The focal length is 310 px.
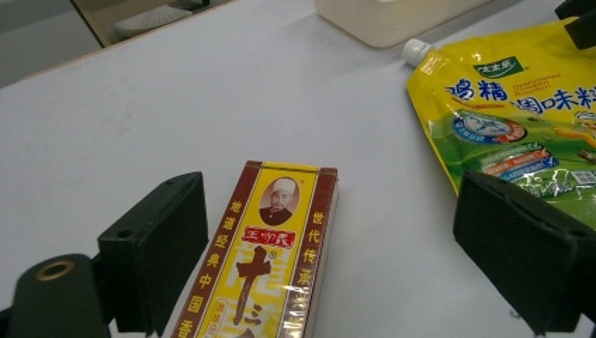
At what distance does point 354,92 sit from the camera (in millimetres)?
261

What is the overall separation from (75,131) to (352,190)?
260 mm

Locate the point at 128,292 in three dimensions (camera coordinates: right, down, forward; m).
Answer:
(-0.037, 0.027, 0.066)

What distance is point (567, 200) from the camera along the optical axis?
0.144m

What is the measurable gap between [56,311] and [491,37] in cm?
32.8

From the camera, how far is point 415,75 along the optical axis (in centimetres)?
25.0

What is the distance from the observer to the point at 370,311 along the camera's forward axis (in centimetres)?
15.1

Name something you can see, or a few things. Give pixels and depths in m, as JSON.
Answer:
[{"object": "box", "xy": [274, 259], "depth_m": 0.150}]

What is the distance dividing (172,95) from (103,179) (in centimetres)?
10.5

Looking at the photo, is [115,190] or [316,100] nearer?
[115,190]

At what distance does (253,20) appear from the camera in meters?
0.376

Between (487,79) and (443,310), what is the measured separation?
181 mm

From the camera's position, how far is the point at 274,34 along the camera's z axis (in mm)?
347

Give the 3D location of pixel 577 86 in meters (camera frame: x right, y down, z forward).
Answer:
(0.197, -0.059, 0.215)

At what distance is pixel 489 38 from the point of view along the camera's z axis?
26.2 centimetres

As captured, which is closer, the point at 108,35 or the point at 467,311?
the point at 467,311

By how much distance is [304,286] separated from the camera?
5.53 inches
